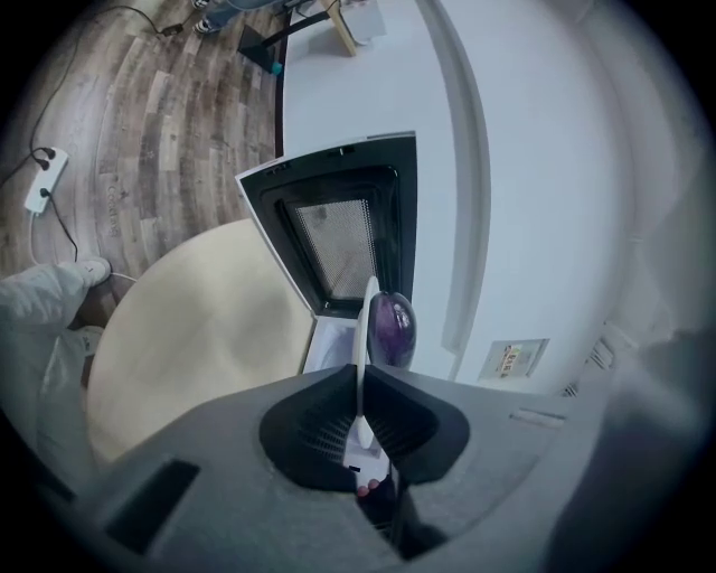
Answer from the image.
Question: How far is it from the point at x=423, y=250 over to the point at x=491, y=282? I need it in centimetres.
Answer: 48.8

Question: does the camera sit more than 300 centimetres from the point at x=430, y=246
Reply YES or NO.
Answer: NO

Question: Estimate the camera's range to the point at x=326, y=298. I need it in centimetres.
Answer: 39.1

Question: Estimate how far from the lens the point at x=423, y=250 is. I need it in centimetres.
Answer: 109.3

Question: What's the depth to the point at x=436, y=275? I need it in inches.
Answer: 44.3

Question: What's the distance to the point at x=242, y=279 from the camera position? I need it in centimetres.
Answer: 24.0

